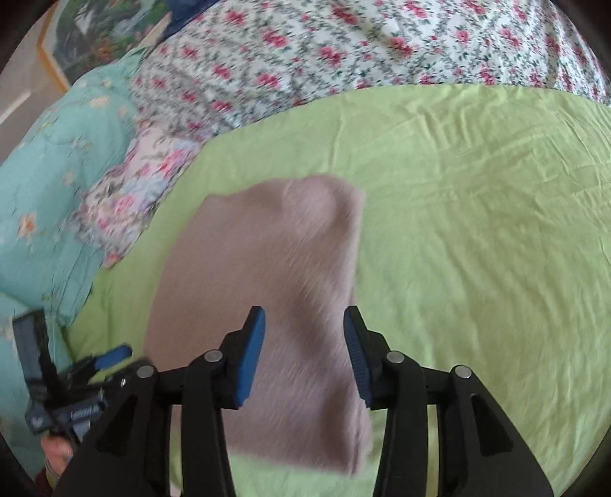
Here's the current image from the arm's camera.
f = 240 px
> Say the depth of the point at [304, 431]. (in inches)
The point at [304, 431] sits about 4.9 inches away.
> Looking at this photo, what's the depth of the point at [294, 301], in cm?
The depth is 16.8 centimetres.
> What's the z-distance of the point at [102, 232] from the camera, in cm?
Close to 46.2 centimetres.
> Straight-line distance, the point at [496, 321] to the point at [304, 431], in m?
approx 0.164 metres
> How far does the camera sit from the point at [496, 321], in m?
Approximately 0.133 metres.
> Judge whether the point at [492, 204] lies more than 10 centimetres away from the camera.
Yes
